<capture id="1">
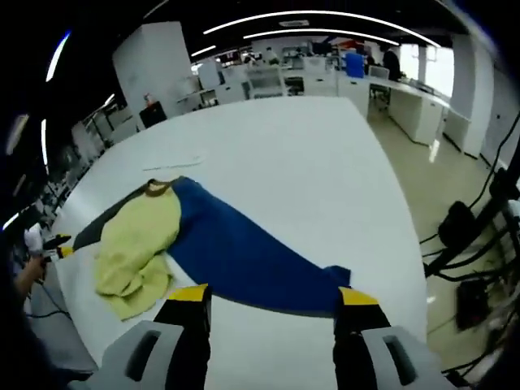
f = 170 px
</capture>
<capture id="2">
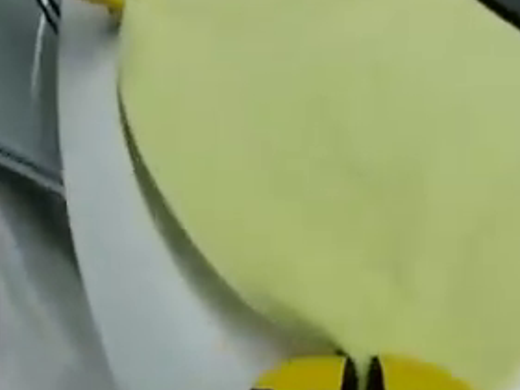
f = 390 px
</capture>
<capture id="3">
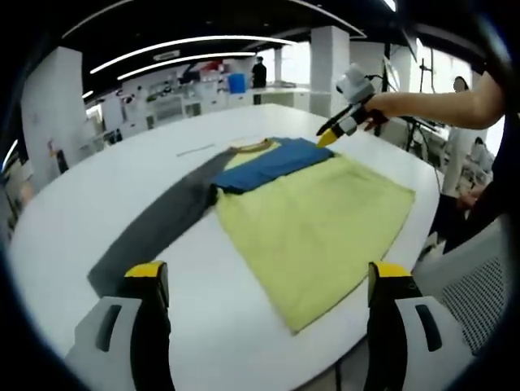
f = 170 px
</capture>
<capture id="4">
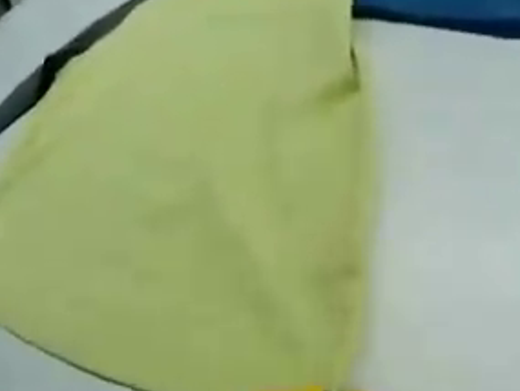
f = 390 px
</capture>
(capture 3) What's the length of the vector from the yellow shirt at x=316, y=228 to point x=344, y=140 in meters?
Approximately 0.42 m.
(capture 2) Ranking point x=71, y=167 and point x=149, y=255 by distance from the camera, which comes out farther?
That's point x=71, y=167.
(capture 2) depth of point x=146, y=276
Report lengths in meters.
About 0.16 m.
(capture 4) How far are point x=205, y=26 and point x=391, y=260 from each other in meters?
That's roughly 0.24 m.
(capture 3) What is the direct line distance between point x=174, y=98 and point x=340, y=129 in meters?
It comes to 2.23 m.
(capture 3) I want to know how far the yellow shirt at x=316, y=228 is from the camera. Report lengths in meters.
About 0.24 m.
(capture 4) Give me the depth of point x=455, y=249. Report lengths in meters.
Maybe 0.12 m.
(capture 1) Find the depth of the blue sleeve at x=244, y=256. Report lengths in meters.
Around 0.22 m.
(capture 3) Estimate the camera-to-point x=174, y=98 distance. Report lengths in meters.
Depth: 1.75 m.
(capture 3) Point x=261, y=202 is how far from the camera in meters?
Roughly 0.29 m.
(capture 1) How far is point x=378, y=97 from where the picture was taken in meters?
2.86 m.
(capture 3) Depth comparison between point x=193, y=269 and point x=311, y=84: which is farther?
It would be point x=311, y=84.
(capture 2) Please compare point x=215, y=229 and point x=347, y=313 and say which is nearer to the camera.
It looks like point x=347, y=313 is nearer.
